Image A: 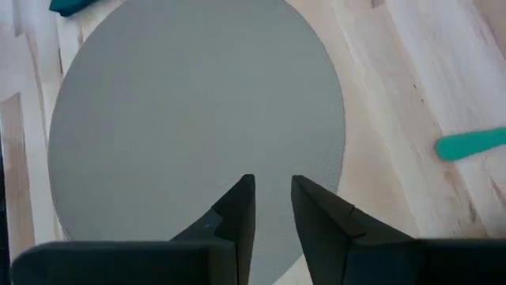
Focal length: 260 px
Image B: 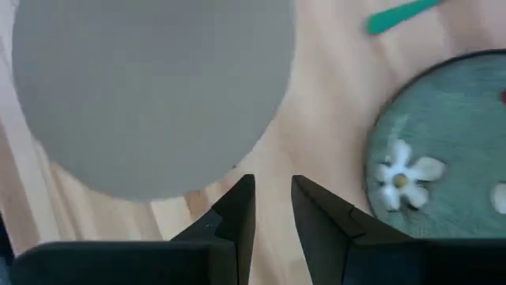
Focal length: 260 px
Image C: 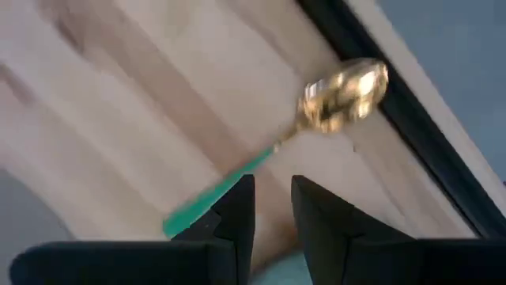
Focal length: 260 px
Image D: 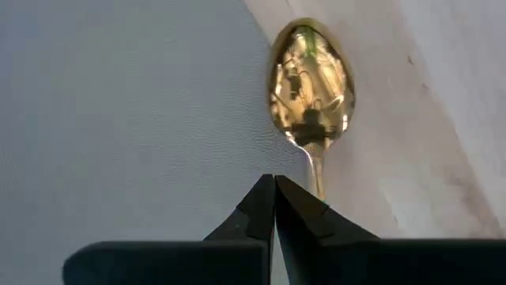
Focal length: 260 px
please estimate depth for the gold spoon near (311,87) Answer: 122mm
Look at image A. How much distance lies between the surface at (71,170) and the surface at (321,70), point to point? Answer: 324mm
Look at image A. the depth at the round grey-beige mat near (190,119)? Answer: 281mm
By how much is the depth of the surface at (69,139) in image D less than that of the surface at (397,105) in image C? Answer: 41mm
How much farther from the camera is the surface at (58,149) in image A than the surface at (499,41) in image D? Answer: 216mm
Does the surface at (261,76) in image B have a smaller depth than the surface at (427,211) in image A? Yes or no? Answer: No
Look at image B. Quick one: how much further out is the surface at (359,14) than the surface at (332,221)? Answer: 197mm
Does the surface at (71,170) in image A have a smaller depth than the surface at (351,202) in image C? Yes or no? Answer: No
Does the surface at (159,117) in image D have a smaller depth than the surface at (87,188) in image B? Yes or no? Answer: Yes
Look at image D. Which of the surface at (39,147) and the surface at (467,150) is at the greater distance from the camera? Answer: The surface at (39,147)
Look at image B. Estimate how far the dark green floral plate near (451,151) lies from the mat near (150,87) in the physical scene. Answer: 327mm
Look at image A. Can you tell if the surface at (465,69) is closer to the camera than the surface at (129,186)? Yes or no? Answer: Yes
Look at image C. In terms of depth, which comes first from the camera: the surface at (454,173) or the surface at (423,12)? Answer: The surface at (423,12)
